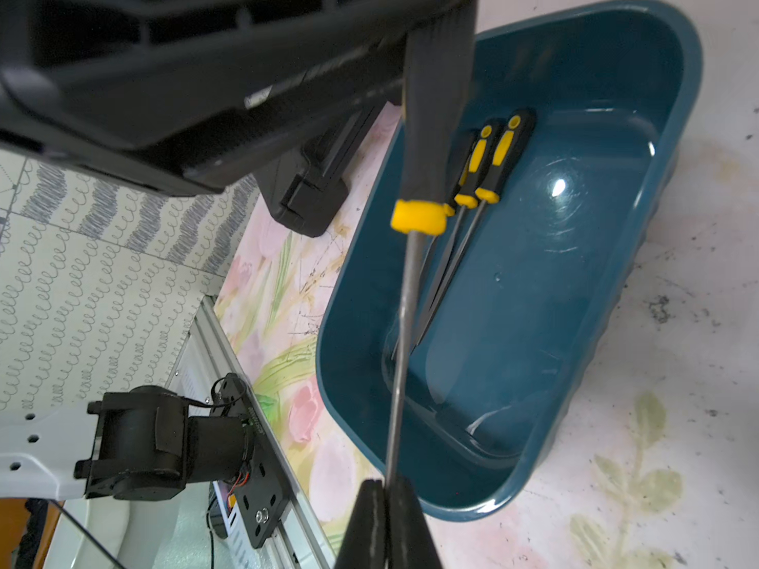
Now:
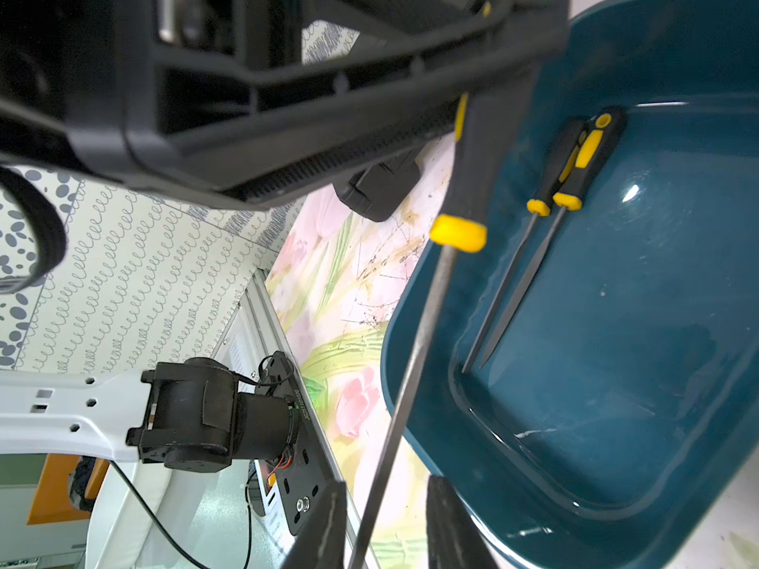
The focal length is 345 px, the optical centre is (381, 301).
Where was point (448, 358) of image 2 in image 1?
[380, 351]
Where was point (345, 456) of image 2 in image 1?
[300, 461]
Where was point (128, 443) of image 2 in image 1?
[76, 476]
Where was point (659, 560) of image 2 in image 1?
[520, 474]
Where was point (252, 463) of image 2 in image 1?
[211, 487]
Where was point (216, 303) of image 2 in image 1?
[164, 335]
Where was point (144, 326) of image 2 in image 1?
[87, 367]
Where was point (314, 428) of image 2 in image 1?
[268, 441]
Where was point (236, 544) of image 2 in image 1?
out of view
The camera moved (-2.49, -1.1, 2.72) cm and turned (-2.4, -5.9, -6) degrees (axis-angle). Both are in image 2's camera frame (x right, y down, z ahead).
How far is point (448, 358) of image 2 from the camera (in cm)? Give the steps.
In image 1: (380, 351)
Lens distortion: small
Corrected for the turn = (380, 351) rotated by (2.4, 5.9, 6) degrees = (411, 338)
Shift in x = 411 - 448 = -37 px
Pixels from centre = 411 - 381 = 30 px
Depth = (focal length · move right - pixels from centre · move ahead) / shift = (345 · (-2.49) - 30 · 2.72) / (-37) = (-859.05 - 81.6) / (-37) = -940.65 / (-37) = 25.4 cm
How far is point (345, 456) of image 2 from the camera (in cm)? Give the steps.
In image 1: (300, 461)
Lens distortion: small, but non-square pixels can throw off triangulation
Depth by eye ≈ 32.6 cm
